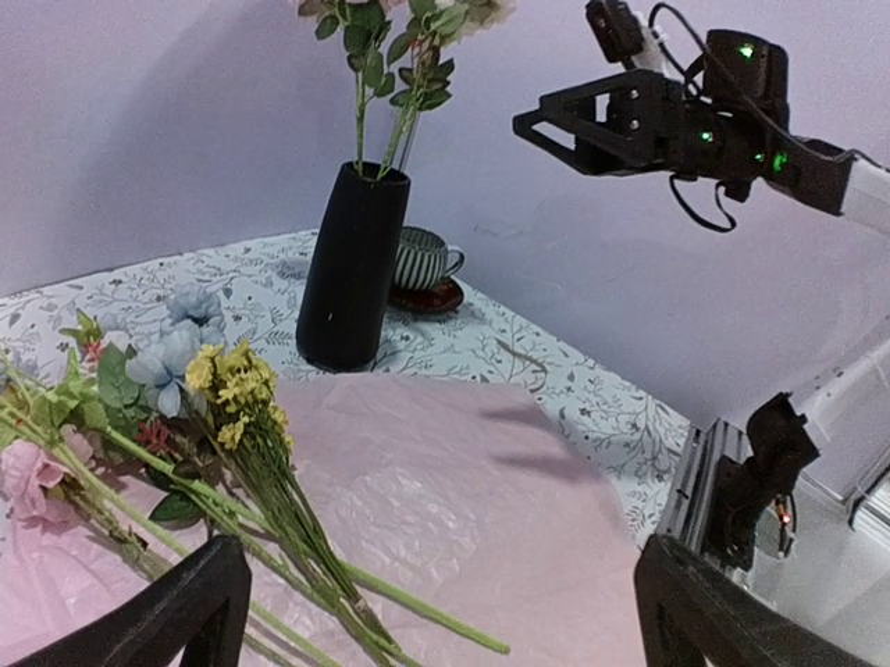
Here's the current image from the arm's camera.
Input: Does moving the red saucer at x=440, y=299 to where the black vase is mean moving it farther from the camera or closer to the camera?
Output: Closer
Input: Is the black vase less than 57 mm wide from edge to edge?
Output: No
